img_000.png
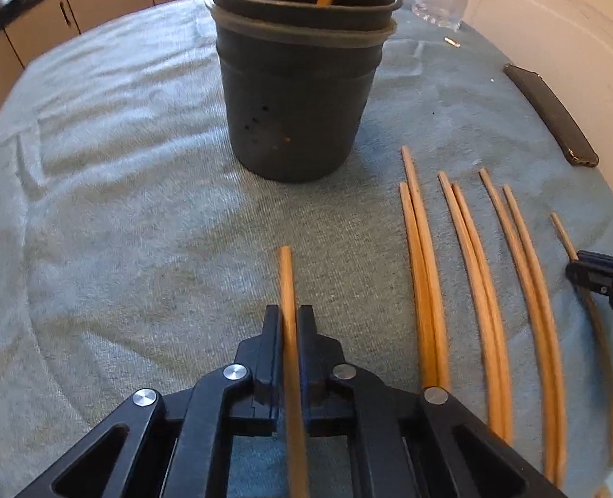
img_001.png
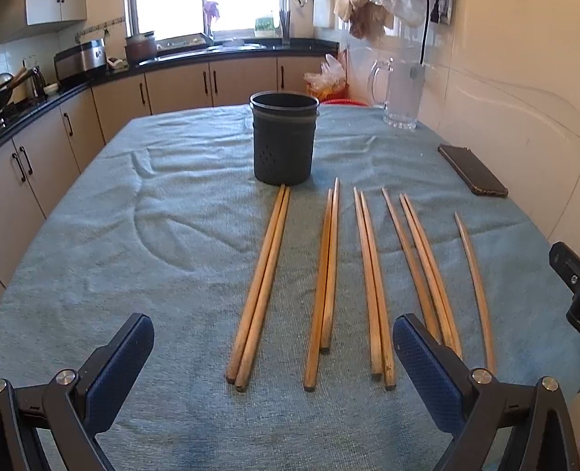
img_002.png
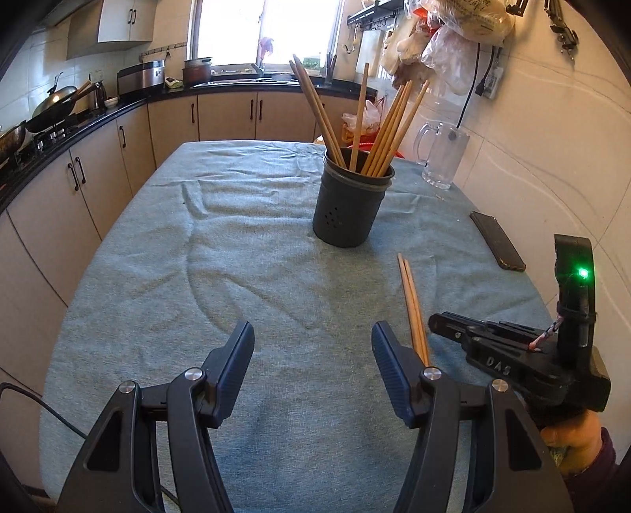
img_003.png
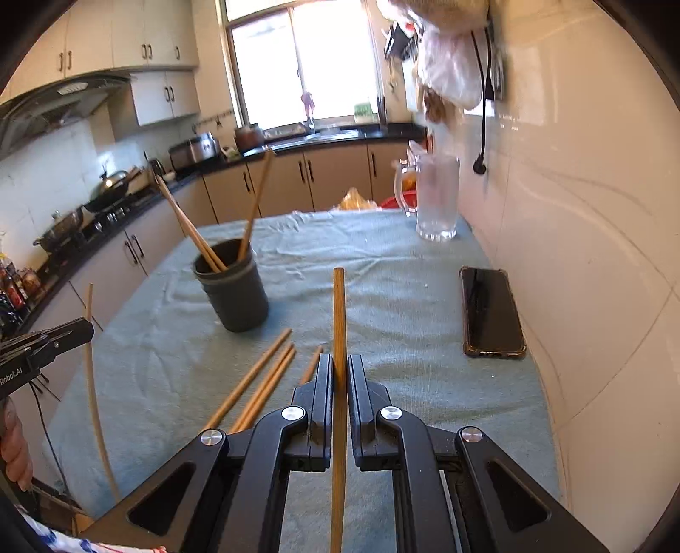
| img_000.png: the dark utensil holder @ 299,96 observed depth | 10.2 cm |
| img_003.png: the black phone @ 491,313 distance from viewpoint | 28.9 cm |
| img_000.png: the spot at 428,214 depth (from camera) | 15.7 cm |
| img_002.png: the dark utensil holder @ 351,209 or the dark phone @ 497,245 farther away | the dark phone |
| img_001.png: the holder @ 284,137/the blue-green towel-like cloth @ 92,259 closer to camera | the blue-green towel-like cloth |
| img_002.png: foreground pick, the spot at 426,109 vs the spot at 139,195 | the spot at 139,195 |
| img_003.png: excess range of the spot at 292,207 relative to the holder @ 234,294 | 128.1 cm |
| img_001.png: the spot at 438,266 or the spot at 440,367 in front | the spot at 440,367 |
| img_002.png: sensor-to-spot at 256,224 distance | 30.4 cm |
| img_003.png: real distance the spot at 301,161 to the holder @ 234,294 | 132.6 cm |
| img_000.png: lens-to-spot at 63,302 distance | 11.6 cm |
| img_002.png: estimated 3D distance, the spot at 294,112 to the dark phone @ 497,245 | 132.5 cm |
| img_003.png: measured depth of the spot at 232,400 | 25.1 cm |
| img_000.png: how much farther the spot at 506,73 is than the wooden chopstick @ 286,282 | 12.7 cm |
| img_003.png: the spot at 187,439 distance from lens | 21.6 cm |
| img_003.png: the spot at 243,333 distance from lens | 33.2 cm |
